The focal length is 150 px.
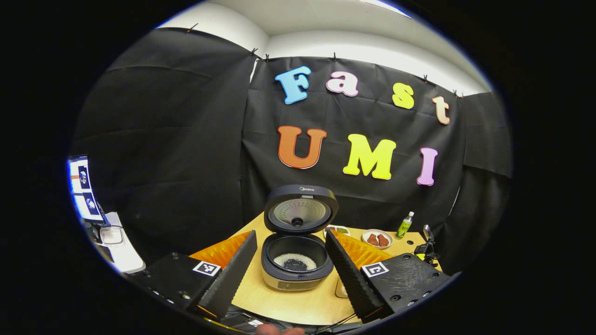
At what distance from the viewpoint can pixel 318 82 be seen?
836mm

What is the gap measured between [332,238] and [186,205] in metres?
0.883

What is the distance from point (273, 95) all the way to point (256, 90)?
0.462 ft

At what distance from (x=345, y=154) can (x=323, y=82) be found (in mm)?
572

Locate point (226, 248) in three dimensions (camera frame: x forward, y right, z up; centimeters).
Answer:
(9.8, -5.9, -7.5)

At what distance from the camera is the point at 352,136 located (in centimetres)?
84.0

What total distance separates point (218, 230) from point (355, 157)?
3.582 feet

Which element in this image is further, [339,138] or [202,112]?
[339,138]

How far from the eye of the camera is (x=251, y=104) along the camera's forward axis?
3.027ft

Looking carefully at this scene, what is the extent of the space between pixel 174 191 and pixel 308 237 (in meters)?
0.732

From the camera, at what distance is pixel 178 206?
2.016ft

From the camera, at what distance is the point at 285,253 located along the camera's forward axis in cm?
47.7

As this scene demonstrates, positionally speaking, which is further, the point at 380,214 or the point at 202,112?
the point at 380,214

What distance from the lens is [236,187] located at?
0.998 m

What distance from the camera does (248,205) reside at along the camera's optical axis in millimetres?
1036

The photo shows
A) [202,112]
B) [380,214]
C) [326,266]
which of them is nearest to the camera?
[326,266]

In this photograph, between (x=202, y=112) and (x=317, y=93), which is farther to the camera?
(x=317, y=93)

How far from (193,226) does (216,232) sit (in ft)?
0.662

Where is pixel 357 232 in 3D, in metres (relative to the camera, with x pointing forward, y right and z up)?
(0.702, 0.331, -0.397)

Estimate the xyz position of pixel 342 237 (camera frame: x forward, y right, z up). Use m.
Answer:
(0.128, 0.044, -0.076)

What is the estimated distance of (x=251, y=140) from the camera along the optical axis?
3.163 feet

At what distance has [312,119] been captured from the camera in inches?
35.01

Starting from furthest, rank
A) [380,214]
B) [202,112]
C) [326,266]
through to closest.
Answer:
1. [380,214]
2. [202,112]
3. [326,266]
